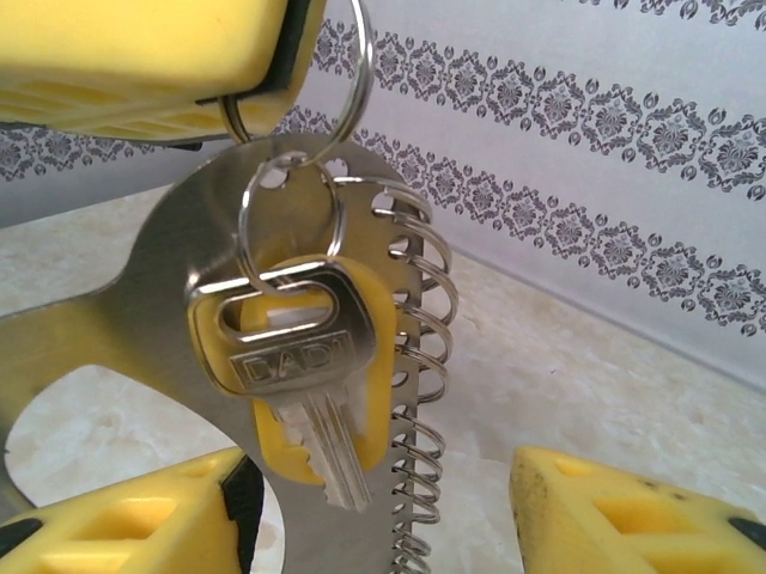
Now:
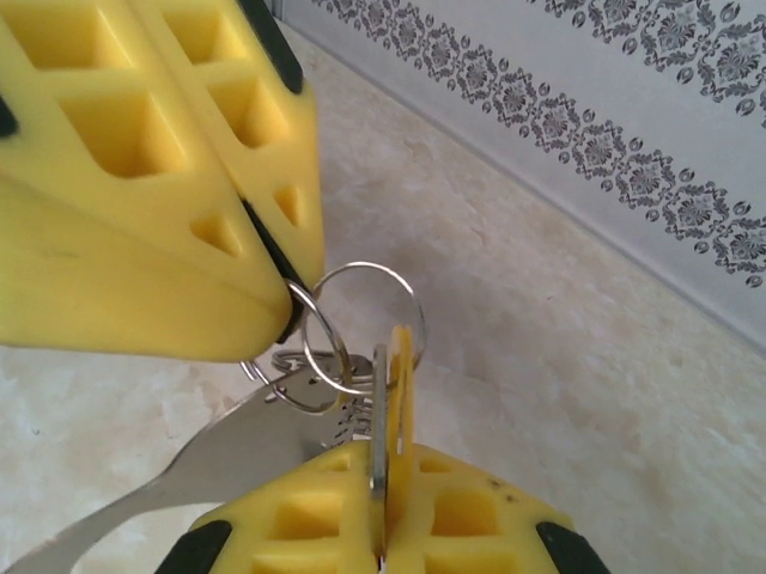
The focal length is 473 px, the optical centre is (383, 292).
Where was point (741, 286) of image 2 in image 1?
[737, 337]
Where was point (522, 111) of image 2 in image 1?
[492, 208]
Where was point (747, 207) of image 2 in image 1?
[718, 260]
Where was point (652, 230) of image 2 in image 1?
[637, 296]
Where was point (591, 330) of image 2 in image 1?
[602, 398]
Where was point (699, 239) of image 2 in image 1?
[684, 298]
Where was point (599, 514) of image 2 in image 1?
out of view
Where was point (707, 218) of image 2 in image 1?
[685, 276]
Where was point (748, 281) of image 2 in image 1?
[743, 331]
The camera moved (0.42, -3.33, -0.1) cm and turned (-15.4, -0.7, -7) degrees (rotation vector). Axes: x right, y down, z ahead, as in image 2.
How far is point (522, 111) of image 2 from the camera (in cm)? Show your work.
Same point in image 1: (492, 208)
Lens distortion: small
Without the rotation = (492, 208) rotated by (15.4, 0.7, 7) degrees = (526, 83)
Shift in y = 83 - 111 = -28 px
Pixels from centre = 83 - 292 = -209 px
Depth = (focal length × move down - pixels from centre × move ahead) / shift = (473 × (-3.33) - (-209) × (-0.1)) / (-28) = (-1575.09 - 20.9) / (-28) = -1595.99 / (-28) = 57.0 cm
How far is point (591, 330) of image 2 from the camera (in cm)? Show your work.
Same point in image 1: (602, 398)
Lens distortion: small
Without the rotation = (602, 398) rotated by (15.4, 0.7, 7) degrees = (596, 295)
Shift in y = 295 - 330 = -35 px
Pixels from centre = 295 - 292 = 3 px
Depth = (focal length × move down - pixels from centre × move ahead) / shift = (473 × (-3.33) - 3 × (-0.1)) / (-35) = (-1575.09 - (-0.3)) / (-35) = -1574.79 / (-35) = 45.0 cm
